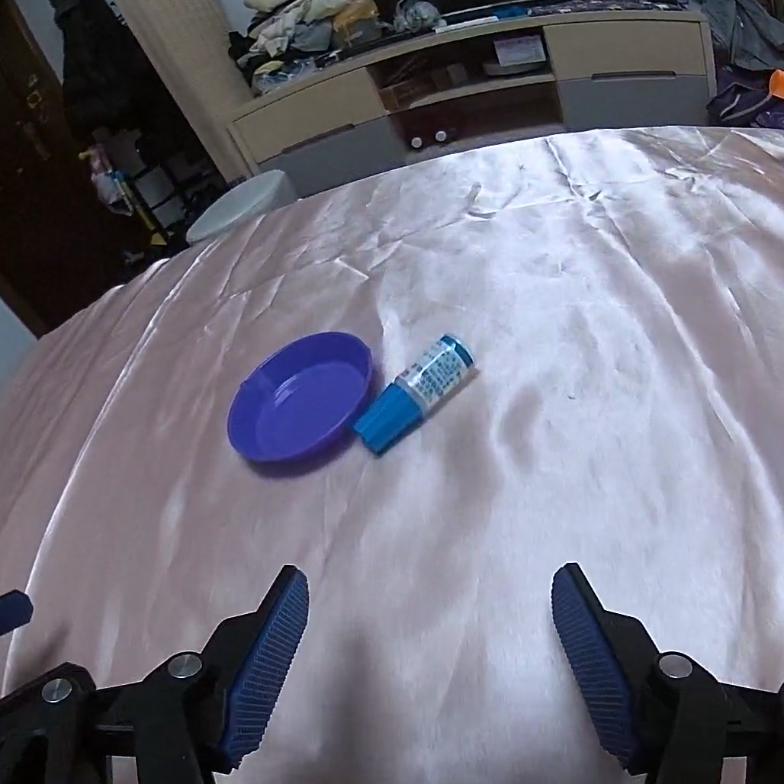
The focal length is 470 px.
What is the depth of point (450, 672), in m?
0.132
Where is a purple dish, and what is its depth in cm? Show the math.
Location: (306, 395)
Edge pixels: (233, 447), (370, 353)
Span in pixels = √((370 − 233)² + (447 − 353)²) = 166 px
Real span ≈ 7.7 cm
Depth = focal length × real span / span in pixels = 470 × 7.7 / 166 = 21.8 cm
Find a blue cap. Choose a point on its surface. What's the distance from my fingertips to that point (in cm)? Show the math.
Where the fingertips would meet: at (429, 587), depth ≈ 12.9 cm
Blue cap: at (390, 416), depth ≈ 18.4 cm
Ahead = object depth − fingertip depth = 18.4 − 12.9 = 5.5 cm
Right of the fingertips ≈ -1.5 cm
Down from the fingertips ≈ -5.3 cm
Straight-line distance = √(ahead² + right² + down²) = √(5.5² + (-1.5)² + (-5.3)²) = 7.8 cm
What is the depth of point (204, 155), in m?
1.452
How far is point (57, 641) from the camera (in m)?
0.187
